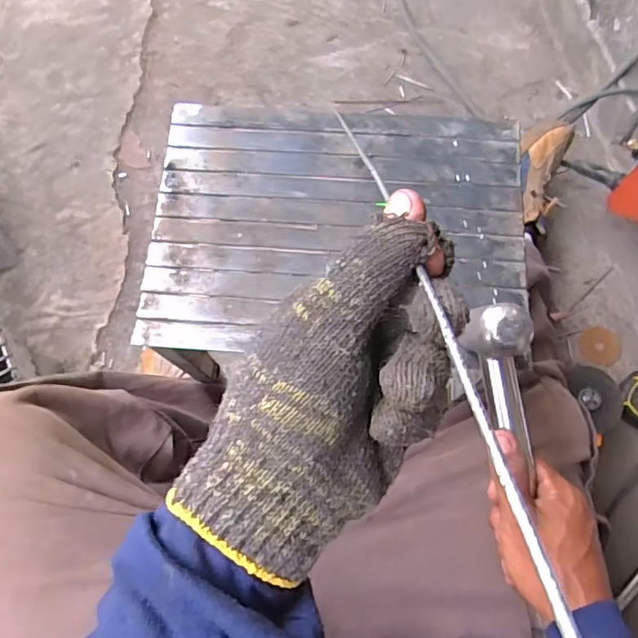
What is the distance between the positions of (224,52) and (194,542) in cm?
107.1

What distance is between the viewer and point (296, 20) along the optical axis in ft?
3.477

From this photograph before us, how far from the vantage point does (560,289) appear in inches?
34.73

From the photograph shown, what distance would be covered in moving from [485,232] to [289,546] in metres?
0.373

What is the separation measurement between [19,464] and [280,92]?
0.873 m

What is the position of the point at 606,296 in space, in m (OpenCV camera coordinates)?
(0.478, -0.037, 0.879)

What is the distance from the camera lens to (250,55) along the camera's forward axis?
105.0 centimetres

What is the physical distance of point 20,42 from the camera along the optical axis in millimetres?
1082

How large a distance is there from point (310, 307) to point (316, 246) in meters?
0.306

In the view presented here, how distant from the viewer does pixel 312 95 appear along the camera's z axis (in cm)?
101.9

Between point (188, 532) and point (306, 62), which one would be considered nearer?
point (188, 532)

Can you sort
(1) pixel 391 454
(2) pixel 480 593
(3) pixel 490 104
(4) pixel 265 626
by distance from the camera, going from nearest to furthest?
(4) pixel 265 626 < (1) pixel 391 454 < (2) pixel 480 593 < (3) pixel 490 104

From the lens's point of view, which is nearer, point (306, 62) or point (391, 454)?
point (391, 454)

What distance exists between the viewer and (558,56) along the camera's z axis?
101.7cm

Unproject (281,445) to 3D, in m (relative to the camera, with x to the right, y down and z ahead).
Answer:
(-0.013, 0.046, 0.190)

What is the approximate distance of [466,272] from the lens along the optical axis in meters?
0.470

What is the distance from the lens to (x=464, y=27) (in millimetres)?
1040

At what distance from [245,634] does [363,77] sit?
3.370ft

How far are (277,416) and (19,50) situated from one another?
1214 mm

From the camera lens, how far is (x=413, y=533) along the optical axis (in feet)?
1.374

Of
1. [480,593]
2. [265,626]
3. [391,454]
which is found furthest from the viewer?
[480,593]

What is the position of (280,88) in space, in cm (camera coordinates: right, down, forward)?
(-7.5, -44.8, 102.7)
